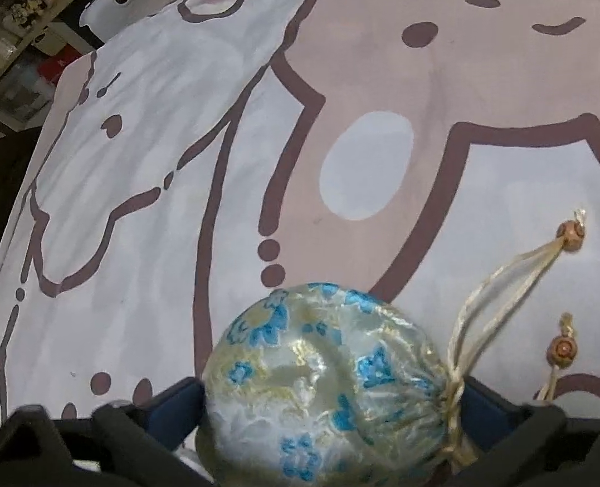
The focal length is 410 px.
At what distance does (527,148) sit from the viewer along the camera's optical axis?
0.542 feet

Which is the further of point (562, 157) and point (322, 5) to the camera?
point (322, 5)

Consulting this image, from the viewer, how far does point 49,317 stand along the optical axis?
28.3cm

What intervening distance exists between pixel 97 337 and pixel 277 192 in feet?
0.51

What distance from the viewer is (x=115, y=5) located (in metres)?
0.77

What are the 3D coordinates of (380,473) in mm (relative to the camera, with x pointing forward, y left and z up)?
(111, -24, -70)

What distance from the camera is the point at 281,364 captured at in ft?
0.45

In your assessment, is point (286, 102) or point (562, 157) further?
point (286, 102)

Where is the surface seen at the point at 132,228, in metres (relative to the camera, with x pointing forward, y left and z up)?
(0.273, 0.116, 0.012)

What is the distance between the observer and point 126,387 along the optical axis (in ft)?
0.73

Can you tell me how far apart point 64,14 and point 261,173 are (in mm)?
1219

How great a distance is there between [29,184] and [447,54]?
1.453 ft

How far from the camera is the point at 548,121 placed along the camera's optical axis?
0.17 metres

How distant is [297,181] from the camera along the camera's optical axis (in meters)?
0.22

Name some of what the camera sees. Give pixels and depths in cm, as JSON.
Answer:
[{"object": "pouch", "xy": [323, 394], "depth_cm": 12.7}]

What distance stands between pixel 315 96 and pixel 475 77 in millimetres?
94

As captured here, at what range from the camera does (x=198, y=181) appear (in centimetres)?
25.6

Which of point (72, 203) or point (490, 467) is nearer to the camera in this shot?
point (490, 467)
